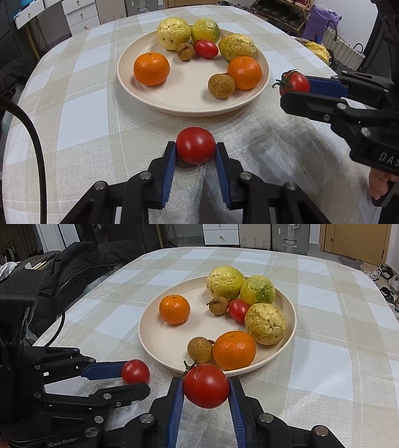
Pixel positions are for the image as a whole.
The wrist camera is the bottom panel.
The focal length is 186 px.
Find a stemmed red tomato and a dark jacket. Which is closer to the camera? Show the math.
Stemmed red tomato: pixel (206, 386), depth ≈ 10.7 cm
Dark jacket: pixel (75, 265), depth ≈ 59.9 cm
Comparison: 10.7 < 59.9
Answer: stemmed red tomato
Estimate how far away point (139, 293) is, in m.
0.35
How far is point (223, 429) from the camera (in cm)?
14.6
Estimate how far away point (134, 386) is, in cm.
15.9
